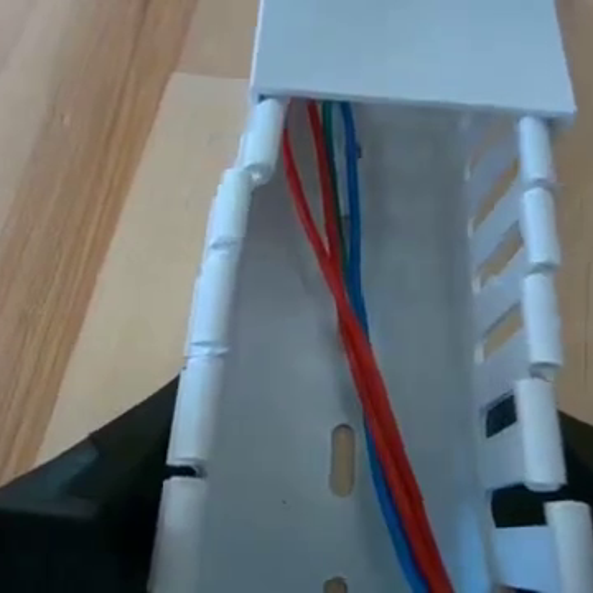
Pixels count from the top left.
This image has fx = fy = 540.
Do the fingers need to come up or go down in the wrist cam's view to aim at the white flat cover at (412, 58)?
Go up to aim at the white flat cover at (412, 58).
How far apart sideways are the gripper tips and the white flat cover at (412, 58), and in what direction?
It comes to 12 millimetres to the right.
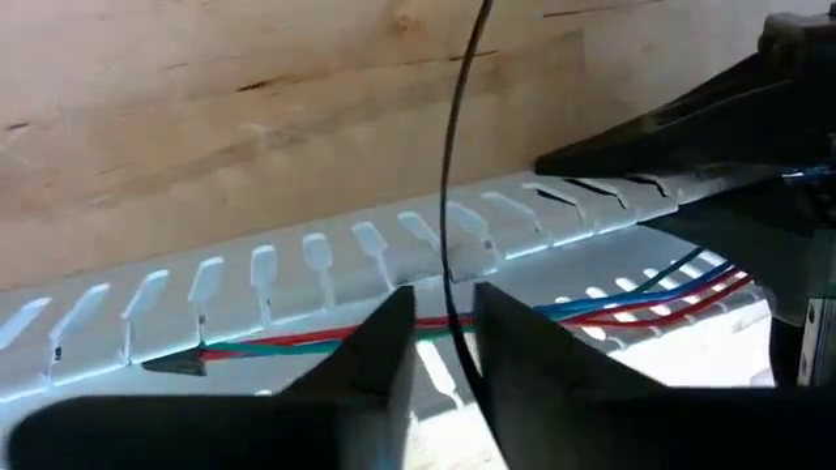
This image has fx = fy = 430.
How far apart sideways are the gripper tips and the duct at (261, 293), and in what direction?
It comes to 50 millimetres to the left.
